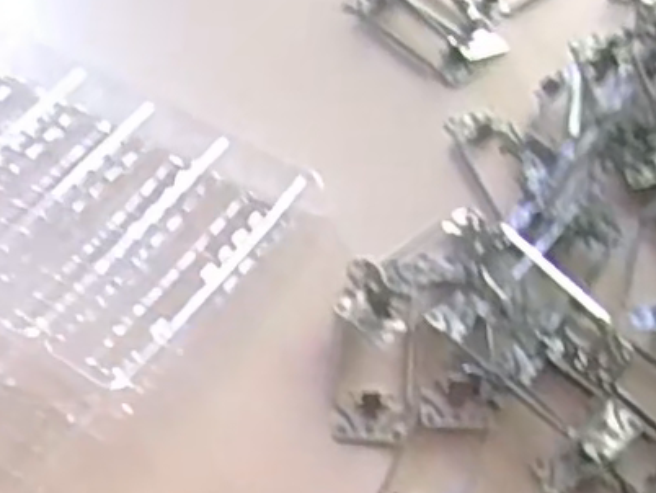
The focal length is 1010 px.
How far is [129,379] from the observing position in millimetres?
484

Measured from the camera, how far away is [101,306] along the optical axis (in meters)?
0.51

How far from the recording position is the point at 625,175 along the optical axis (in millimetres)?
568

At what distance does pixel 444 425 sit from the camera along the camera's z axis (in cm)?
47.3

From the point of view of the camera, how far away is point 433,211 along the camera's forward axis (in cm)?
55.7

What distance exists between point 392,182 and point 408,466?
177mm

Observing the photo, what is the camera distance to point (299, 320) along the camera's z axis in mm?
508

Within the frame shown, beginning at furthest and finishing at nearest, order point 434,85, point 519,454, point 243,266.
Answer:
point 434,85
point 243,266
point 519,454

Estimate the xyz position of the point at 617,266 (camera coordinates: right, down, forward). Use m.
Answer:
(0.152, 0.011, 0.538)

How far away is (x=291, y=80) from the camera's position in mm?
636

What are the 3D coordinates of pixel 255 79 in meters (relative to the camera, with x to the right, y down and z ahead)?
(-0.046, -0.106, 0.636)

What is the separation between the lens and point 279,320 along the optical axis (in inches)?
20.01

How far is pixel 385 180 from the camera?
574mm

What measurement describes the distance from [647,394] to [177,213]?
10.20 inches

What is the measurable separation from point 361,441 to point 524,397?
0.262 feet

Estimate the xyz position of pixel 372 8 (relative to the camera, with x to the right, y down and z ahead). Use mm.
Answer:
(29, -157, 670)

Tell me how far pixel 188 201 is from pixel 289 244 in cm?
6.5

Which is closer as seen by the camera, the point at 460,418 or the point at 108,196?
the point at 460,418

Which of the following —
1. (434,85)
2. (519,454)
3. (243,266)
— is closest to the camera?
(519,454)

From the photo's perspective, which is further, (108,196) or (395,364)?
(108,196)

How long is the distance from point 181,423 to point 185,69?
261mm

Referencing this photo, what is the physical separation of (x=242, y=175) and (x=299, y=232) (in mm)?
56
